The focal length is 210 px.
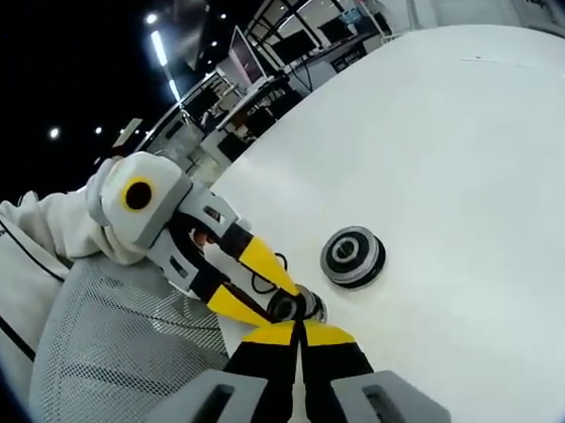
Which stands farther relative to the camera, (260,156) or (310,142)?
(260,156)

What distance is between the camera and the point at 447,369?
0.193ft

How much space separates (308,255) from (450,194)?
0.126 meters

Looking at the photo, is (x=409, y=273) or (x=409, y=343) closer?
(x=409, y=343)

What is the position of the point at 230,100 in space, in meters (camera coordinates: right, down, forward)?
(-1.086, -2.315, 3.950)

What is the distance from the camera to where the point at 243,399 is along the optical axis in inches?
1.62

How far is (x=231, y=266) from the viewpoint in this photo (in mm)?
247

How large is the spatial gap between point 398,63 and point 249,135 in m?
3.740

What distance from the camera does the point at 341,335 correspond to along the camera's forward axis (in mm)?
80

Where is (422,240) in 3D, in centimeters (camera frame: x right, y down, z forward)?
(9.2, 1.8, 11.8)

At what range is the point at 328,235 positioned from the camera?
7.00 inches

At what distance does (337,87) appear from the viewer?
487 millimetres

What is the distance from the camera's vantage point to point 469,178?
0.115 metres

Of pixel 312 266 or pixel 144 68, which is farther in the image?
pixel 144 68

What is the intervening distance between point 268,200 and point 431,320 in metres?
0.242

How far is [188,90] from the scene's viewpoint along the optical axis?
170.19 inches

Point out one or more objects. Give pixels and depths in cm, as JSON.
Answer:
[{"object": "wheel", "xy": [295, 303], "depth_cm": 13.0}]

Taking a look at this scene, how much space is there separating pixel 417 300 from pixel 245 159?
1.623 ft
